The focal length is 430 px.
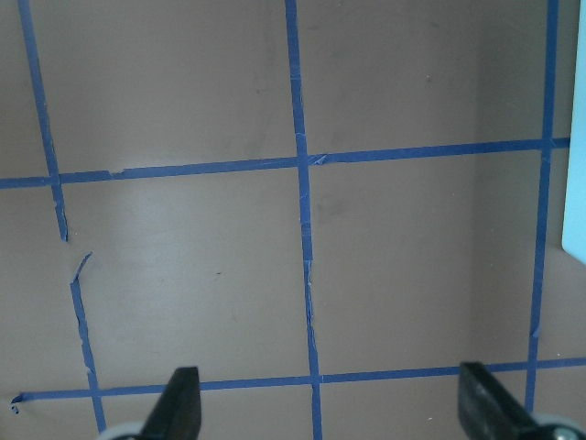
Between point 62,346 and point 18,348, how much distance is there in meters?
0.050

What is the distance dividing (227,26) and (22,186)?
257 millimetres

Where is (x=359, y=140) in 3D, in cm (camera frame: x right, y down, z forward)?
(6.2, -7.6, 41.0)

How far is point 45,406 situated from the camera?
48.3 cm

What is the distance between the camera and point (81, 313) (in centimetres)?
45.5

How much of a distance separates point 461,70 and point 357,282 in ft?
0.751

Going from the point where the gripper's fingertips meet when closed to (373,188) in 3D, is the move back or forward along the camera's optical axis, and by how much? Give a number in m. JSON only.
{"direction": "forward", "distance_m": 0.261}

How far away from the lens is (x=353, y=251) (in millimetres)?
437

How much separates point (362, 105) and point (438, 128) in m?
0.076

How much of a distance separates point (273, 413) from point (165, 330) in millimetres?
155

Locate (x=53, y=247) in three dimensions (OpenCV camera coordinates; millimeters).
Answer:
(-249, 29, 438)

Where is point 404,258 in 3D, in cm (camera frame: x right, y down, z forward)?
(11.2, 4.0, 43.8)

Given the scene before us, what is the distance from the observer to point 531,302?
0.449 m

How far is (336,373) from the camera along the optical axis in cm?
47.0

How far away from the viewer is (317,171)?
1.371 ft

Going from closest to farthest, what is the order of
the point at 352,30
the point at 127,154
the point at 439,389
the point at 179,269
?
1. the point at 352,30
2. the point at 127,154
3. the point at 179,269
4. the point at 439,389

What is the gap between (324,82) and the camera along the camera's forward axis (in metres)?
0.398

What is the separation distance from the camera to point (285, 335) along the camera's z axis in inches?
18.10

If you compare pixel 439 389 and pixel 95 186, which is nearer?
pixel 95 186

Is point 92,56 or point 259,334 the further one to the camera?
point 259,334

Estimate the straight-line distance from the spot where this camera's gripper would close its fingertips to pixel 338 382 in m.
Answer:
0.339

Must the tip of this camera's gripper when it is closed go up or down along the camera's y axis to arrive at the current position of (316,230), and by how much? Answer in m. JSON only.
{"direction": "up", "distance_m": 0.047}

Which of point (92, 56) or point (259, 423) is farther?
point (259, 423)

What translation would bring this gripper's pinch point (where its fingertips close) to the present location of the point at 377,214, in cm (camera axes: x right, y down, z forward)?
(7.1, -6.3, 26.8)

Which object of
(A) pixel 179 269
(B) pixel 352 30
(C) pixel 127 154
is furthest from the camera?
(A) pixel 179 269

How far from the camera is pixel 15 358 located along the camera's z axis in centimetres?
46.9

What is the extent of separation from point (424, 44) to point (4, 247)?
0.463 metres
